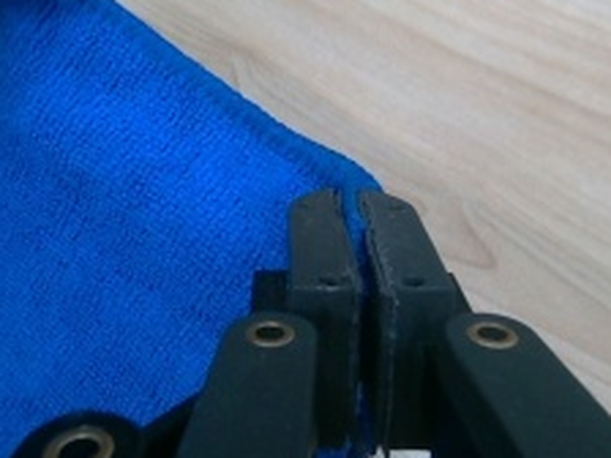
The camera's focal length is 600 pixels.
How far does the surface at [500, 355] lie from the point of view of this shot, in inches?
Around 2.6in
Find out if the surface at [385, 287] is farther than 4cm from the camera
Yes
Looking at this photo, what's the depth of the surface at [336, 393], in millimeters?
Around 77mm
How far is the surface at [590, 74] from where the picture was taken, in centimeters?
Around 20.1cm
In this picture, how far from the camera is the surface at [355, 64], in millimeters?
Around 208mm
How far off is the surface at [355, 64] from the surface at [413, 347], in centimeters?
Around 15.2cm
